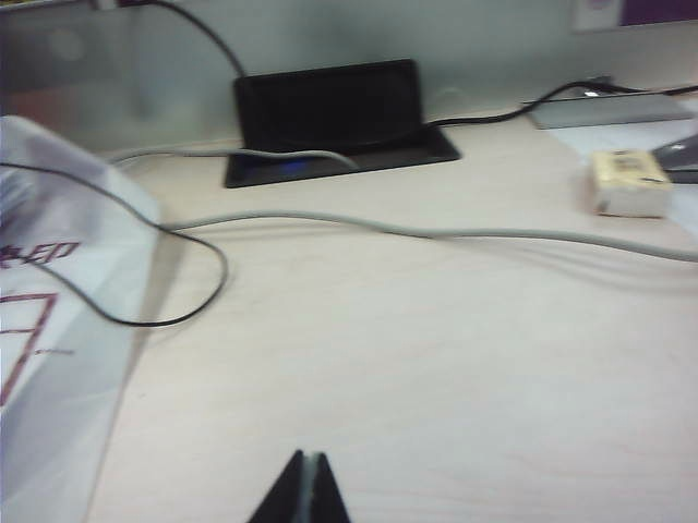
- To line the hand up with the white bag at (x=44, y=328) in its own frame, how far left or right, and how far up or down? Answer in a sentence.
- The in-plane displacement from the gripper axis to the white bag at (x=44, y=328) amounts to 0.192 m to the left and 0.110 m down.
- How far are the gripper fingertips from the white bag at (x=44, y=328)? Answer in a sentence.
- The distance separating the white bag at (x=44, y=328) from the fingertips is 0.292 m.
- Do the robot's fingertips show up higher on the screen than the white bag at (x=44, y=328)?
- No.
